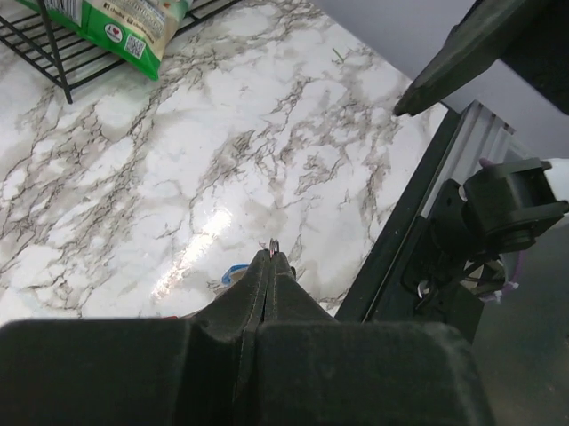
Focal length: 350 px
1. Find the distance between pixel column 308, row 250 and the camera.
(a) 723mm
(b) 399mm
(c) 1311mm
(b) 399mm
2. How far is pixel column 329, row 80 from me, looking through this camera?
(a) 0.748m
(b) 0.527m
(b) 0.527m
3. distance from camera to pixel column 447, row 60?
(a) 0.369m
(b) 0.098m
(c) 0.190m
(b) 0.098m
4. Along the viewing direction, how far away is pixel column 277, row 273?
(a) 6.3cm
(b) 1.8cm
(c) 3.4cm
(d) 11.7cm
(d) 11.7cm
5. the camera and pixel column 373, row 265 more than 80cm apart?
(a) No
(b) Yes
(a) No
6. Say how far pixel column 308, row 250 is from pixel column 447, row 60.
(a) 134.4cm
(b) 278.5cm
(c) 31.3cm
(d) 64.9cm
(c) 31.3cm
